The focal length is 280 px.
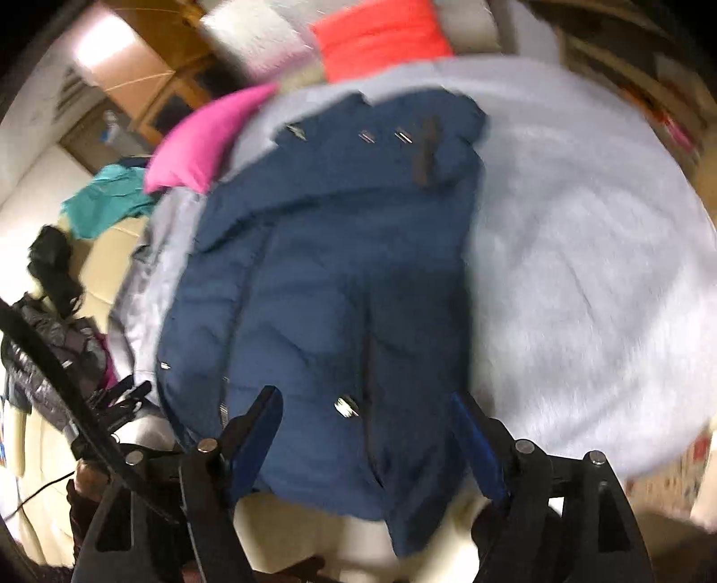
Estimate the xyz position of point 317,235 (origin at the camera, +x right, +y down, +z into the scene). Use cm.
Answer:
(-4.5, -7.8, 26.0)

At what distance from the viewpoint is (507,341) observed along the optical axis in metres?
0.161

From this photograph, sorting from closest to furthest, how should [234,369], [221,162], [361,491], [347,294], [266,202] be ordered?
[361,491], [347,294], [234,369], [266,202], [221,162]

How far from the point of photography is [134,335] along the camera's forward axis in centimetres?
49.0

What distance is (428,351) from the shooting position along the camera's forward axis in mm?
171

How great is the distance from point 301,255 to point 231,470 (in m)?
0.221

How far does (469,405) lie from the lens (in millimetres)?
96

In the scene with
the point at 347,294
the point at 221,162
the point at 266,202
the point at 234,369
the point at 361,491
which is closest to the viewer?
the point at 361,491

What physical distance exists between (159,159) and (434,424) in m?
0.900

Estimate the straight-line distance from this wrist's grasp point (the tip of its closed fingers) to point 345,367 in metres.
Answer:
0.062

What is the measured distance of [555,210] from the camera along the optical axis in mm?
179

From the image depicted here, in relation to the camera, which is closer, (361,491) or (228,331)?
(361,491)

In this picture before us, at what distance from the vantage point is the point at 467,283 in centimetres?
18.4

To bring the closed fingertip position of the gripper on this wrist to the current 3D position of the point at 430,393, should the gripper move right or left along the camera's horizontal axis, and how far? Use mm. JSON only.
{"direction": "right", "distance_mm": 40}

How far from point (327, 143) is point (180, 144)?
1.813ft

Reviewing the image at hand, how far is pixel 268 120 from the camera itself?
55.5cm

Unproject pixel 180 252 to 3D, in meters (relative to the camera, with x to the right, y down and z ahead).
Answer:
(-0.410, -0.142, 0.512)

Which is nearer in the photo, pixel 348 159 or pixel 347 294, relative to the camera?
pixel 347 294

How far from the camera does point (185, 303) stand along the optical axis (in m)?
0.350

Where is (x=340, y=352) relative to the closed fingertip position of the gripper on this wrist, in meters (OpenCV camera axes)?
(-0.017, -0.010, 0.066)

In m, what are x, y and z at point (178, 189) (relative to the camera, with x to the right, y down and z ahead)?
(-0.565, -0.384, 0.641)

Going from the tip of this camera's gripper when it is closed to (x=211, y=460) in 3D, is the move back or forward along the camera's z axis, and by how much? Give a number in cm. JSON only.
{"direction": "back", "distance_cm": 6.4}

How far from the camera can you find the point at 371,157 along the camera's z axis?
0.775 feet

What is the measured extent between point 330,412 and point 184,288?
1.136 ft

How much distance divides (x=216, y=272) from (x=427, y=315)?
0.989 feet

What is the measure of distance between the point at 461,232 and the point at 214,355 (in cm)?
26.9

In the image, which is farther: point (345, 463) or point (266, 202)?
point (266, 202)
